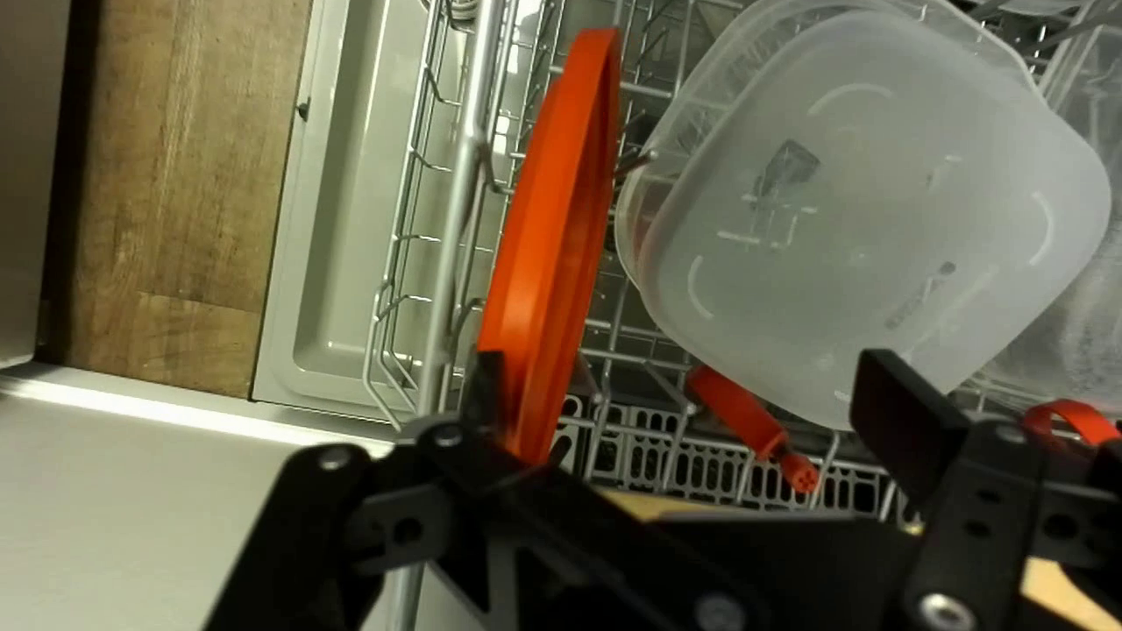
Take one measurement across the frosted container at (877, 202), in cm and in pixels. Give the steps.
Actual size ≈ 16.4 cm
Opposite edges: (731, 379), (988, 36)
Size in pixels = sqrt((988 - 731)^2 + (379 - 36)^2) = 429 px
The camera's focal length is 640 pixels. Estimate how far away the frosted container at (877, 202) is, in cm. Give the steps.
Distance = focal length * actual size / size in pixels = 640 * 16.4 / 429 = 24.5 cm
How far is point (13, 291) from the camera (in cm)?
67.9
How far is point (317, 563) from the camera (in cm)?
8.5
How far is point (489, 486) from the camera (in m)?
0.096
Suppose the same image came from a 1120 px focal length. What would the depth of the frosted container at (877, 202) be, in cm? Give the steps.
Distance = focal length * actual size / size in pixels = 1120 * 16.4 / 429 = 42.8 cm
